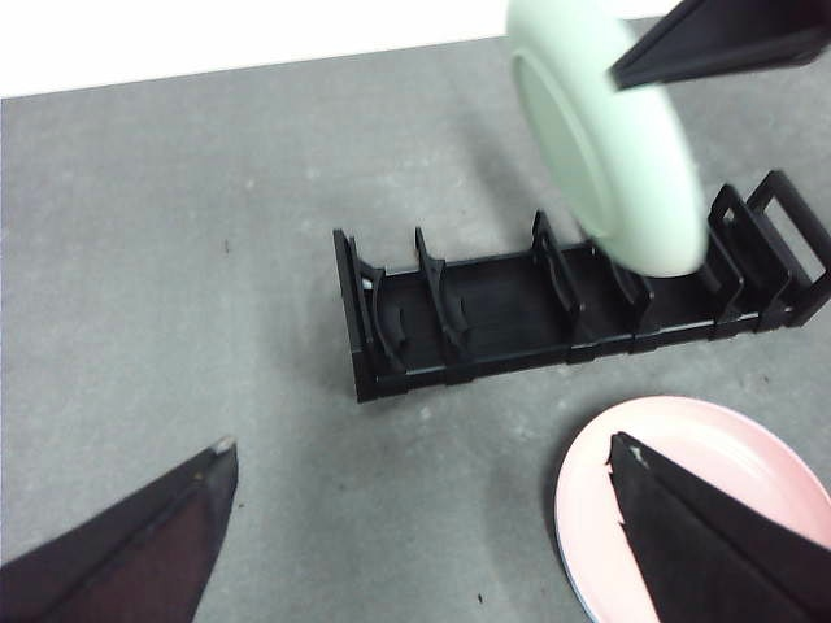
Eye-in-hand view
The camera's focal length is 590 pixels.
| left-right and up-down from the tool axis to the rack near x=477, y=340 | 4.3 centimeters right; 12.8 centimeters down |
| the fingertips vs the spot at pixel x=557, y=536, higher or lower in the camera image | higher |
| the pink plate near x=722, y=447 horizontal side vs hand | right |
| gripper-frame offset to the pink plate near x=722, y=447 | 22.8 centimeters right; 18.6 centimeters down; 28.6 centimeters forward |
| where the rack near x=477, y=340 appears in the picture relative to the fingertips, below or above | above |
